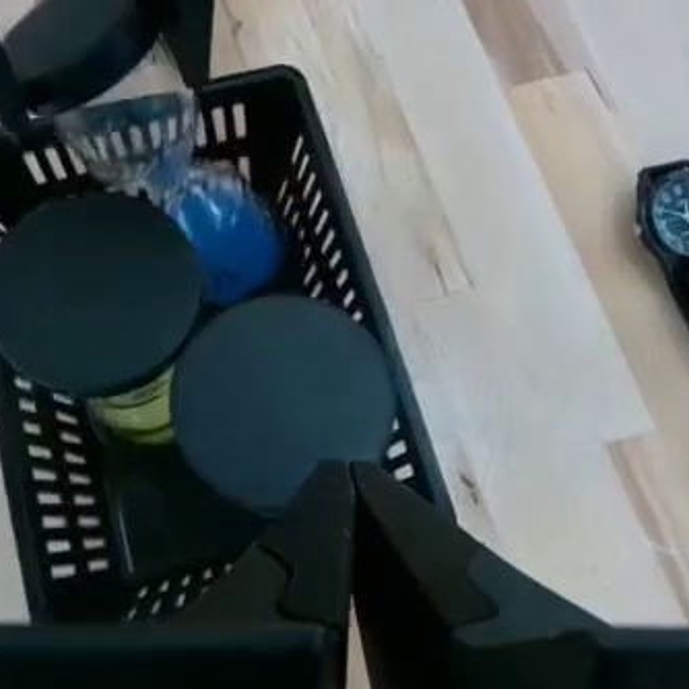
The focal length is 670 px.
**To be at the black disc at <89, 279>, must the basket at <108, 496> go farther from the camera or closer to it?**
closer

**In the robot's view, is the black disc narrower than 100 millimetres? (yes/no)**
yes

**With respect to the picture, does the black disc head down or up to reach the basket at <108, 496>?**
down

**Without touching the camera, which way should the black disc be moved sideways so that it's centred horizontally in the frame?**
right

